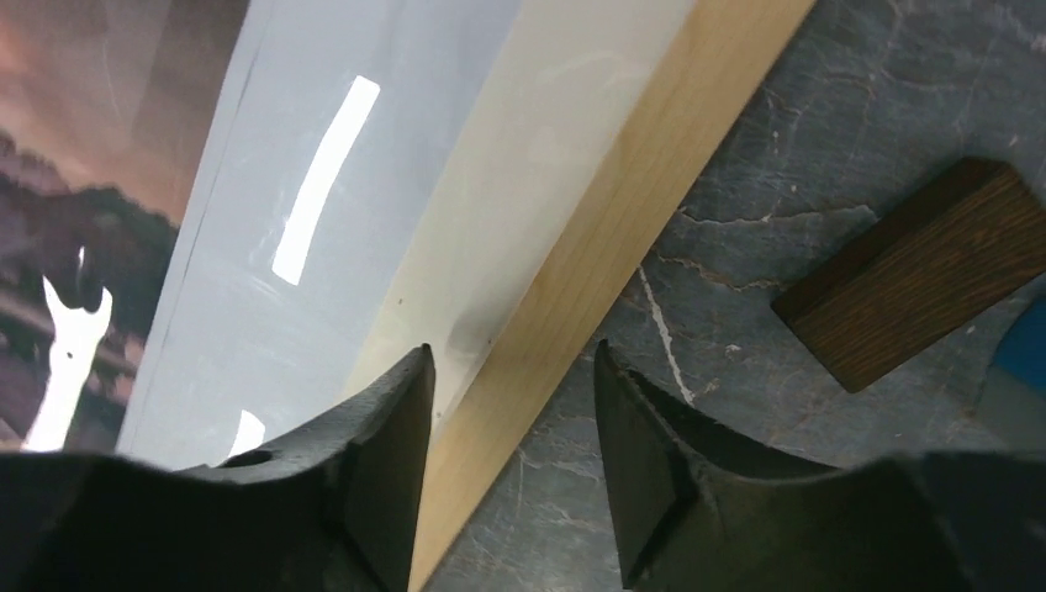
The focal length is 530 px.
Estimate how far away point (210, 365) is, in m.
0.178
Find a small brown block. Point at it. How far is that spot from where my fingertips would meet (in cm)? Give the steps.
Where the fingertips would meet: at (514, 358), depth ≈ 15.0 cm
Small brown block: at (952, 249), depth ≈ 12.7 cm
Forward = object depth − fingertip depth = 12.7 − 15.0 = -2.3 cm
Right of the fingertips ≈ 10.6 cm
Down from the fingertips ≈ -2.8 cm
Distance = √(forward² + right² + down²) = √((-2.3)² + 10.6² + (-2.8)²) = 11.2 cm
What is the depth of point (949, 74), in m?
0.127
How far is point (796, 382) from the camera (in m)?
0.160
